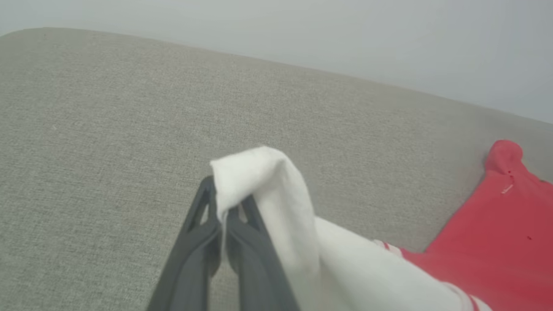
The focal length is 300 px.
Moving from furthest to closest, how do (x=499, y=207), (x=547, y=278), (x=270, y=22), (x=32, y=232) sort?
1. (x=270, y=22)
2. (x=499, y=207)
3. (x=547, y=278)
4. (x=32, y=232)

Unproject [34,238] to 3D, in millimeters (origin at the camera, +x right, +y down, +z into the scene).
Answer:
(-155, 53, 172)

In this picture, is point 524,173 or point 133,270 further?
point 524,173

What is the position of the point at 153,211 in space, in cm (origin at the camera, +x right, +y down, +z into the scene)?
(-8.8, 4.0, 20.7)

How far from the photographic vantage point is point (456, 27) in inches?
24.97

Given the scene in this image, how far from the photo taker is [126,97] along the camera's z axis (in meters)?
0.301

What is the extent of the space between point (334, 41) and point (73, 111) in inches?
20.78

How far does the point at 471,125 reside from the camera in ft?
1.429

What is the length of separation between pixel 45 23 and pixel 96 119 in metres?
0.551

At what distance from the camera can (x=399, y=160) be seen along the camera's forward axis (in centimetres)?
32.6

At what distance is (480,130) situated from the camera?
42.6 centimetres

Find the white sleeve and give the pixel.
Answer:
(264, 196)

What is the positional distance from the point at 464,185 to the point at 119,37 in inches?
19.60

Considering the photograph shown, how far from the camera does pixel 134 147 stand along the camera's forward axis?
9.77 inches

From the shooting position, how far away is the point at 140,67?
36.2 cm

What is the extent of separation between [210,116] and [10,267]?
0.205m

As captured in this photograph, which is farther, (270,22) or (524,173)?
(270,22)

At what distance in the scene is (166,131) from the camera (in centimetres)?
27.4
